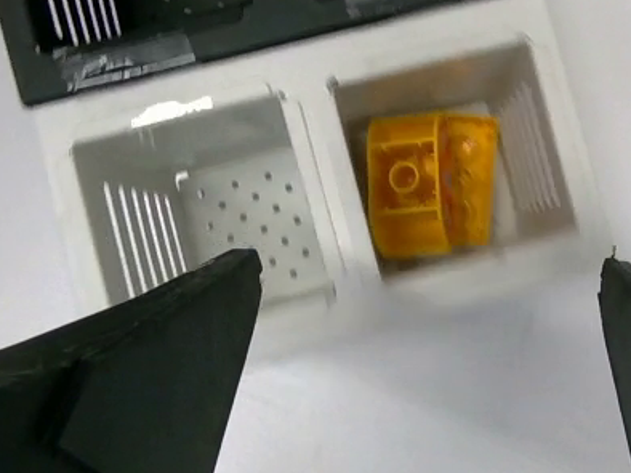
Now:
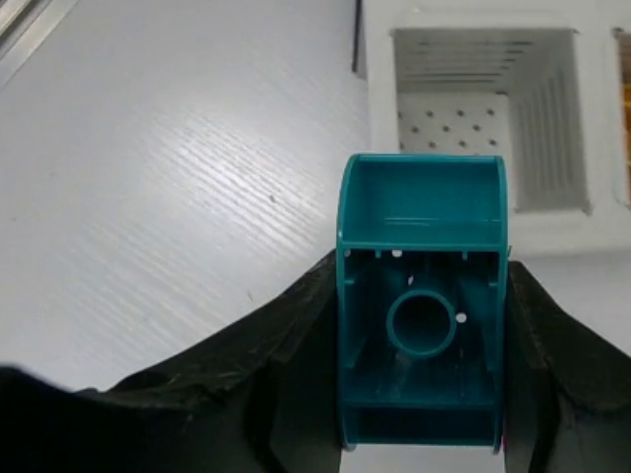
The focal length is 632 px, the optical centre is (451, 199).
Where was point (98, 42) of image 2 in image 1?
out of view
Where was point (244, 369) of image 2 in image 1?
on the gripper
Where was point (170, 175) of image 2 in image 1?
out of view
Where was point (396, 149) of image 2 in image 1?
[99, 277]
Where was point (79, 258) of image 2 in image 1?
out of view
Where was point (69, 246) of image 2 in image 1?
out of view
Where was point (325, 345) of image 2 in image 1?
on the gripper
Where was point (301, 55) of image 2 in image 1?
hidden
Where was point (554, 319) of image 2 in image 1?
on the gripper
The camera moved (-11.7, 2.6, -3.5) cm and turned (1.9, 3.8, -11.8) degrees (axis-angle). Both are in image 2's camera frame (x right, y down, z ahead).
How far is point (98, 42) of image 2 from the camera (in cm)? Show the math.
Same point in image 1: out of view, so can't triangulate
Depth by eye ≈ 34.6 cm
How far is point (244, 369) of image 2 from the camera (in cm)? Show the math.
Same point in image 1: it moves with the camera, so can't triangulate
Depth by eye ≈ 8.0 cm
